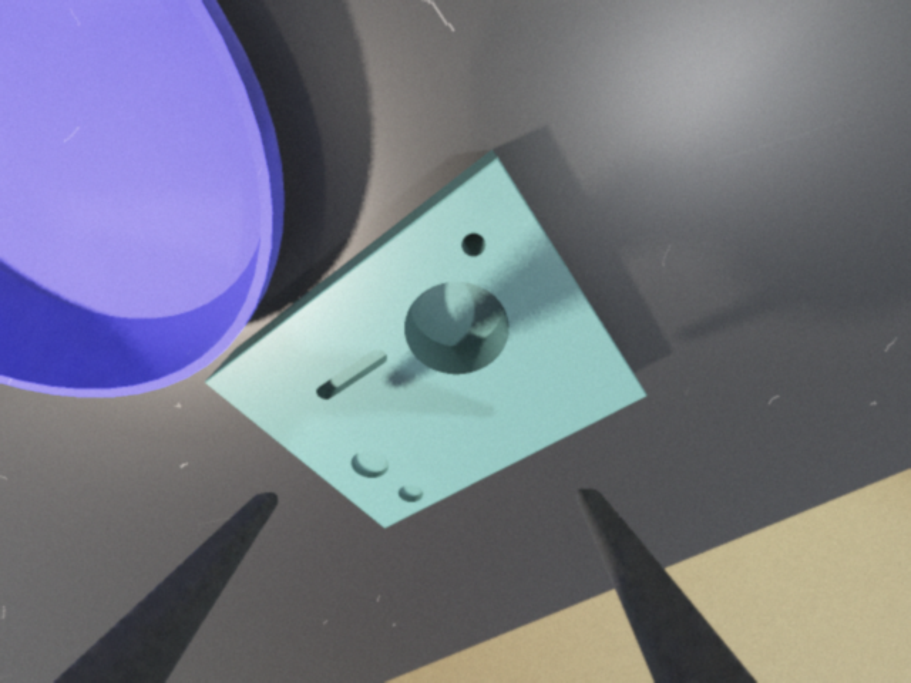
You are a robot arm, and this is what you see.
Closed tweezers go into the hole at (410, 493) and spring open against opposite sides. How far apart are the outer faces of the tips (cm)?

approximately 1.1 cm

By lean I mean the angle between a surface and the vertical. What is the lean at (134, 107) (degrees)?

approximately 90°

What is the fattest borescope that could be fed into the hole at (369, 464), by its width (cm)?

approximately 1.5 cm

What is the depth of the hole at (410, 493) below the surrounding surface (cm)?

approximately 0.4 cm

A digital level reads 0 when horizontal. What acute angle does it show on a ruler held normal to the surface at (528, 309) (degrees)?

approximately 90°

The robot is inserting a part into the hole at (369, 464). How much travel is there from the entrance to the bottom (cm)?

approximately 0.3 cm

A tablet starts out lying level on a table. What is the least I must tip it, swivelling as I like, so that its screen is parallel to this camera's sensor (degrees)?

approximately 29°

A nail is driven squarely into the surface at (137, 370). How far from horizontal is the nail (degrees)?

approximately 10°

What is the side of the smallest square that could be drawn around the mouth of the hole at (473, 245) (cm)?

approximately 0.7 cm

